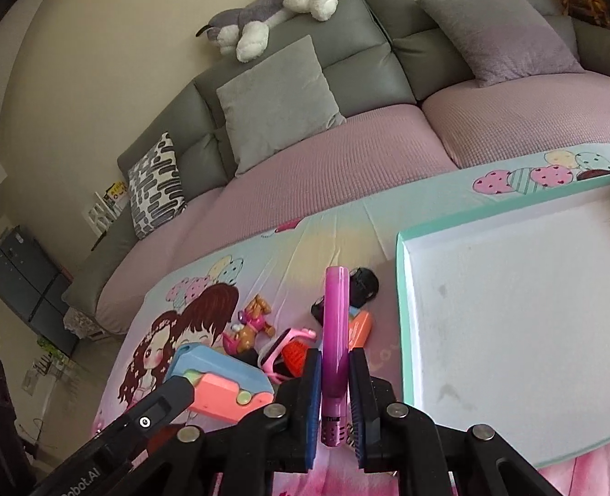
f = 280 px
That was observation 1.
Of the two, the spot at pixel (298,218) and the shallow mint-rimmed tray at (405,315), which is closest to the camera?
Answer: That would be the shallow mint-rimmed tray at (405,315).
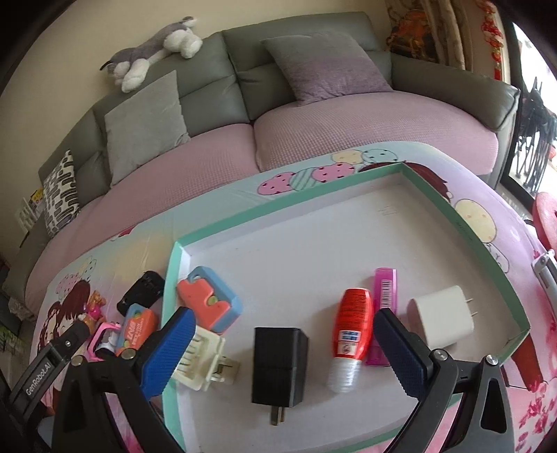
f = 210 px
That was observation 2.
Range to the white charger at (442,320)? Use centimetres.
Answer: It's roughly 10.8cm from the lens.
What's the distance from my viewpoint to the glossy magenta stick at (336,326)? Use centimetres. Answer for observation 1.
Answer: Around 11.4cm.
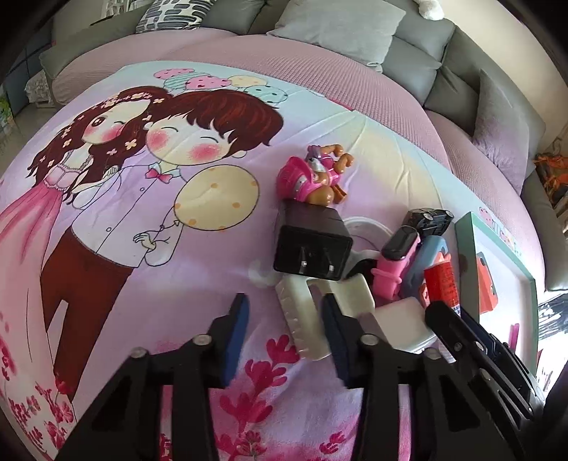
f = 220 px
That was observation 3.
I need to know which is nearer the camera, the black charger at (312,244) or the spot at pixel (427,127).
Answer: That would be the black charger at (312,244).
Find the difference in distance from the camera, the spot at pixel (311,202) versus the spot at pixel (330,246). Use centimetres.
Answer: The spot at pixel (311,202) is 4.2cm farther back.
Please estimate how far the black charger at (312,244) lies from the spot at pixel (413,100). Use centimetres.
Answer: My estimate is 77.2cm.
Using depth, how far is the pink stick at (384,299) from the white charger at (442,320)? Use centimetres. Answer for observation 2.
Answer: Straight line: 4.9cm.
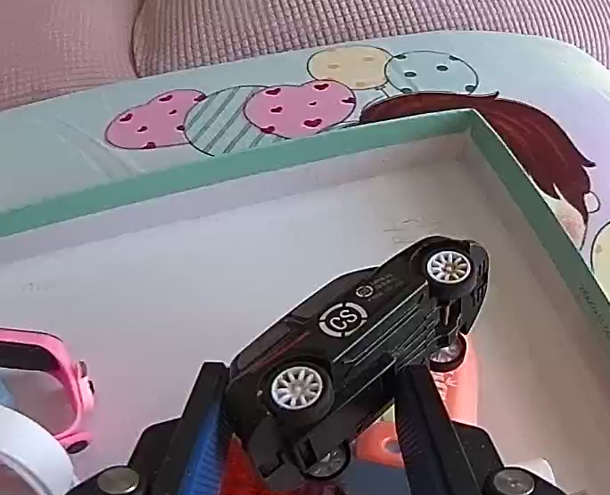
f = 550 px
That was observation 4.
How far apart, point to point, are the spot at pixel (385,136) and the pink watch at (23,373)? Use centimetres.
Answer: The distance is about 18.8cm.
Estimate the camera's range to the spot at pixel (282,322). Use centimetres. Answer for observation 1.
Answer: 32.0cm or so.
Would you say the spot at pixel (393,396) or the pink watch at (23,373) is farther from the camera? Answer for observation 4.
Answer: The pink watch at (23,373), by depth.
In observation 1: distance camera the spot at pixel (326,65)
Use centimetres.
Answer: The camera is 84.9cm from the spot at pixel (326,65).
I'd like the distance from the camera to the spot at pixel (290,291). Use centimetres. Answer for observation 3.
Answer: Roughly 11.4cm.
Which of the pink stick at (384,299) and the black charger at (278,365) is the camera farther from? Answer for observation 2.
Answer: That would be the pink stick.
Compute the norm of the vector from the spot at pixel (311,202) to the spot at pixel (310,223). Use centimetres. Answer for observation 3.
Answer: Looks like 4.0cm.
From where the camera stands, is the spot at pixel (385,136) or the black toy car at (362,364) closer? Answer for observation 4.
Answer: The black toy car at (362,364) sits closer.
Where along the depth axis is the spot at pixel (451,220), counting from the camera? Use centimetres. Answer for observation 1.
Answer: Estimated at 25.2cm.
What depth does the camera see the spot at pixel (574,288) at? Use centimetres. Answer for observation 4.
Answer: Estimated at 19.5cm.
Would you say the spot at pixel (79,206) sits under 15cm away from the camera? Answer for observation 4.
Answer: Nope.
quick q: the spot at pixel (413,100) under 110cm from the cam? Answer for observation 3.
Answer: Yep.
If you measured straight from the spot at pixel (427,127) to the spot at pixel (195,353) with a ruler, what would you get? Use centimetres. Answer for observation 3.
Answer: Straight line: 60.1cm.
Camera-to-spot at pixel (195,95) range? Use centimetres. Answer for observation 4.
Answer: I'd estimate 32.4cm.
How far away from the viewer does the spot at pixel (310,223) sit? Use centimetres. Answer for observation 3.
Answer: Depth: 11.3cm.
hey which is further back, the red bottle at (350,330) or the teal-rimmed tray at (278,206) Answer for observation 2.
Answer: The farther one is the teal-rimmed tray.
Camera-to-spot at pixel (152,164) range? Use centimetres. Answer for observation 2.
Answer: Looks like 60.9cm.
